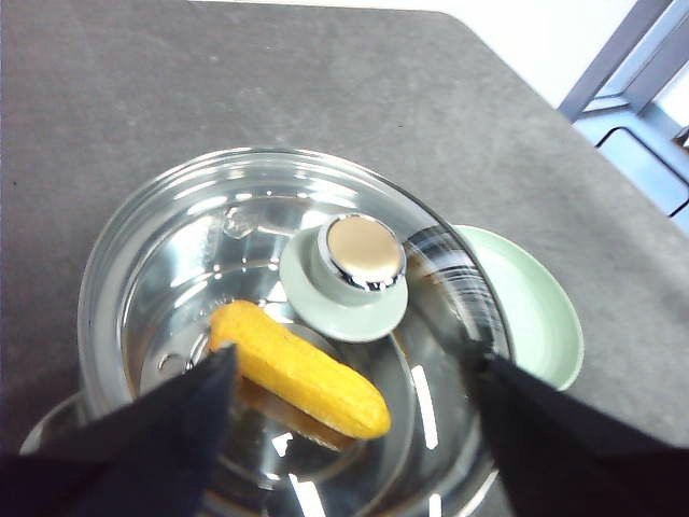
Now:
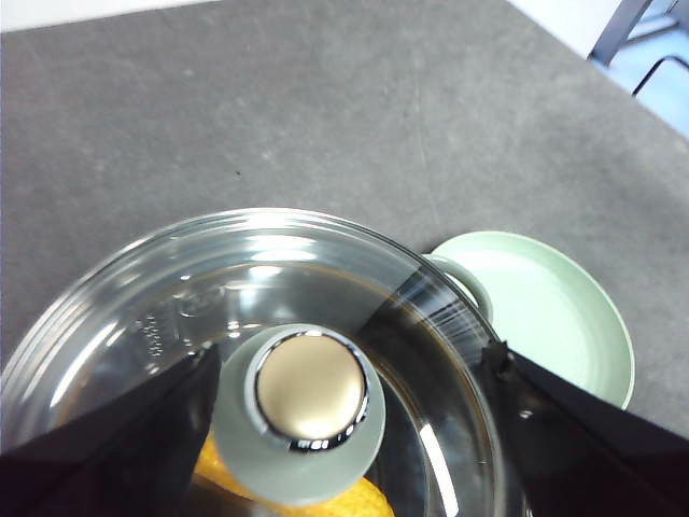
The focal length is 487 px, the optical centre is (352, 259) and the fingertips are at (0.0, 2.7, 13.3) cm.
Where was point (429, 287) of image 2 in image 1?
[441, 244]
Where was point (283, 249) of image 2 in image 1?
[319, 190]
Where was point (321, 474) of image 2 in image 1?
[355, 321]
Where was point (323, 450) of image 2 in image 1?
[364, 290]
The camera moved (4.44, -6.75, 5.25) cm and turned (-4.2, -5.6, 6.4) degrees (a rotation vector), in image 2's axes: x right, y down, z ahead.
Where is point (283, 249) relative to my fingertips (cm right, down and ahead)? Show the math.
In image 1: (319, 190)
Lens distortion: small
Without the rotation = (319, 190) rotated by (4.2, 5.6, -6.4) degrees = (357, 155)
Disparity in y = 155 − 249 = -94 px
Pixels from centre = 155 − 259 = -104 px
Depth = (focal length × move down − pixels from centre × move ahead) ÷ disparity = (487 × (-6.75) − (-104) × 5.25) ÷ (-94) = (-3287.25 − (-546)) ÷ (-94) = -2741.25 ÷ (-94) = 29.2 cm
Right of the camera = (x − centre x) × depth ÷ focal length = (283 − 352) × 29.2 ÷ 487 = -4.1 cm
Down from the camera = (y − centre y) × depth ÷ focal length = (249 − 259) × 29.2 ÷ 487 = -0.6 cm
From the fingertips = (right, down, depth) − fingertips = (-4.1, -0.6, 29.2) − (0.0, 2.7, 13.3) = (-4.1, -3.3, 15.9) cm
Would closing now pinch that exact spot? no
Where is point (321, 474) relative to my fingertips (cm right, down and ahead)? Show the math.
In image 1: (355, 321)
Lens distortion: small
Without the rotation = (355, 321) rotated by (4.2, 5.6, -6.4) degrees = (407, 282)
Disparity in y = 282 − 474 = -192 px
Pixels from centre = 282 − 259 = 23 px
Depth = (focal length × move down − pixels from centre × move ahead) ÷ disparity = (487 × (-6.75) − 23 × 5.25) ÷ (-192) = (-3287.25 − 120.75) ÷ (-192) = -3408 ÷ (-192) = 17.8 cm
Right of the camera = (x − centre x) × depth ÷ focal length = (321 − 352) × 17.8 ÷ 487 = -1.1 cm
Down from the camera = (y − centre y) × depth ÷ focal length = (474 − 259) × 17.8 ÷ 487 = 7.9 cm
From the fingertips = (right, down, depth) − fingertips = (-1.1, 7.9, 17.8) − (0.0, 2.7, 13.3) = (-1.1, 5.2, 4.5) cm
Would closing now pinch that exact spot? no
